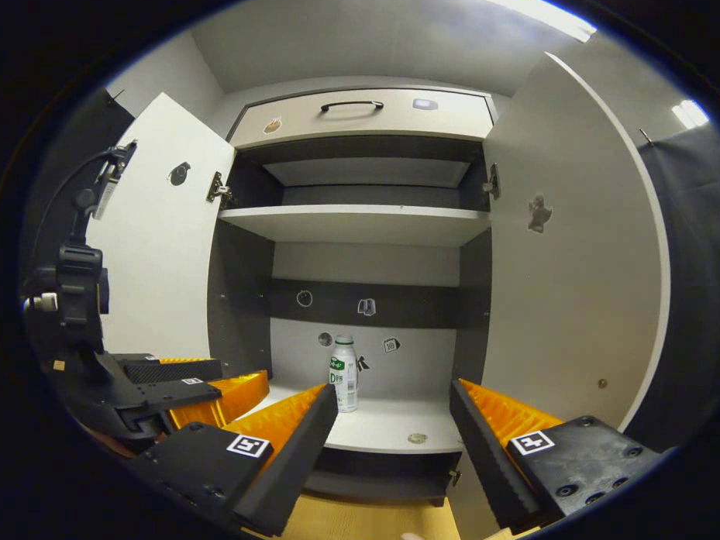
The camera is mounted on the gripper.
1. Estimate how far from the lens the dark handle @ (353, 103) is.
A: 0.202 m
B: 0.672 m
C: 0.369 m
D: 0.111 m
C
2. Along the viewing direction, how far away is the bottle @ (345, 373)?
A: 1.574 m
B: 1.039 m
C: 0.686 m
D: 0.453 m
D
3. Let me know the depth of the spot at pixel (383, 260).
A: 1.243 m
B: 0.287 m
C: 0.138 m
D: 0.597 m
D
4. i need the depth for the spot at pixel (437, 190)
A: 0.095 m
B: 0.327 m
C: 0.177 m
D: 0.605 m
D
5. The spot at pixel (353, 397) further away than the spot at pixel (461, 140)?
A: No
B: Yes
B
